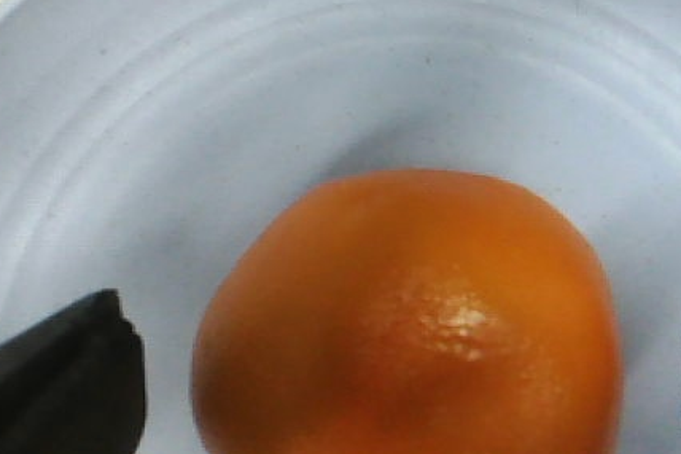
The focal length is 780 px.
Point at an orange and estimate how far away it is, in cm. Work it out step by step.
Pixel: (408, 381)
Endpoints: (193, 385), (619, 385)
Size in the image = 619 - 193 = 426 px
Physical size ≈ 6.8 cm
Distance from the camera = focal length × physical size / size in the image = 780 × 6.8 / 426 = 12.5 cm
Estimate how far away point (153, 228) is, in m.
0.17
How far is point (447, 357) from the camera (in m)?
0.11
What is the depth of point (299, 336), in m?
0.12
